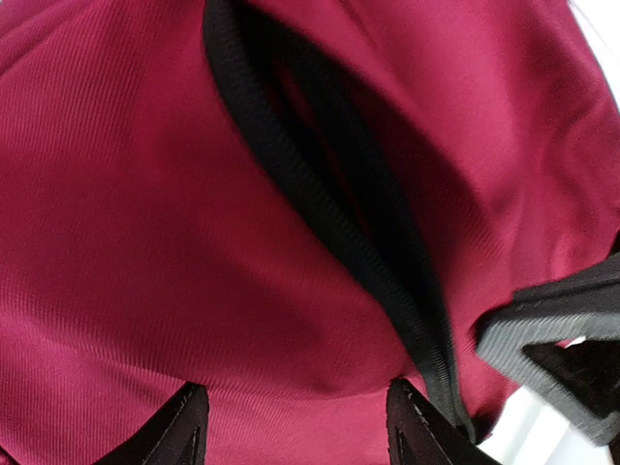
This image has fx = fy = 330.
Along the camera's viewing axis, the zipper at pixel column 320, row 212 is 8 centimeters out.
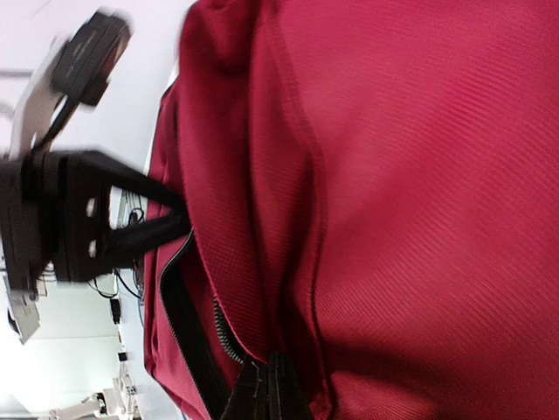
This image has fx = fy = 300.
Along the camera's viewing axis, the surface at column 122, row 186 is 14 centimeters out.
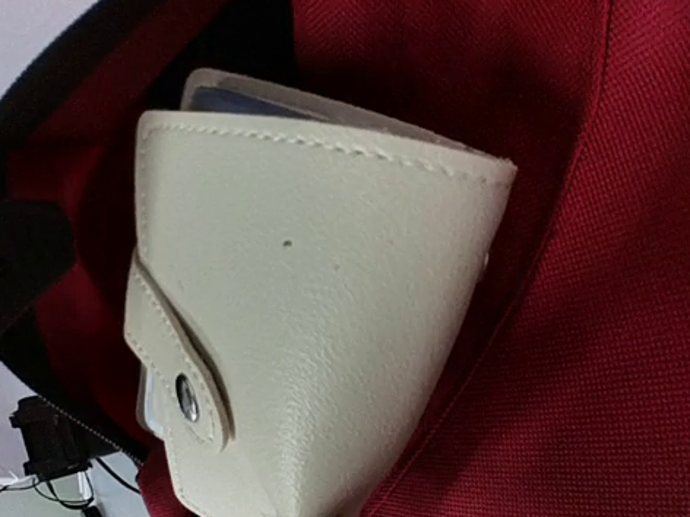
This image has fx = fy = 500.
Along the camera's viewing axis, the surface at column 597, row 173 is 8 centimeters out.
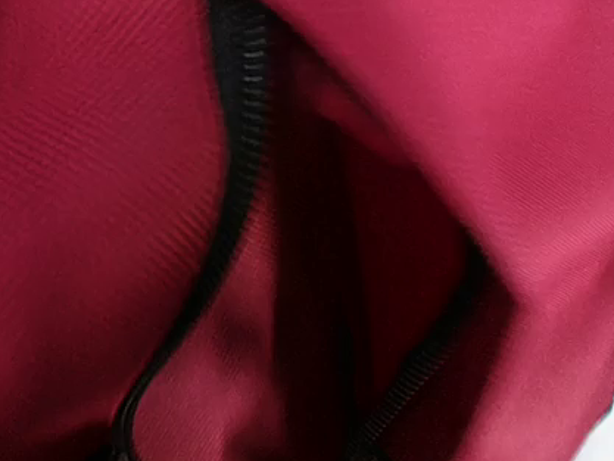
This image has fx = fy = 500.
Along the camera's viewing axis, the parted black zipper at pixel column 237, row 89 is 9 centimeters out.
